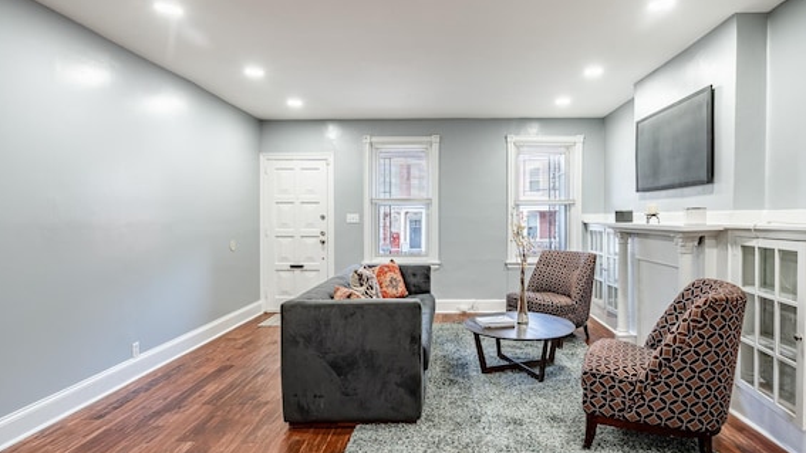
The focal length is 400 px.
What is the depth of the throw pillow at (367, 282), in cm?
315.4
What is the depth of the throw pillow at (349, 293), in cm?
261.9
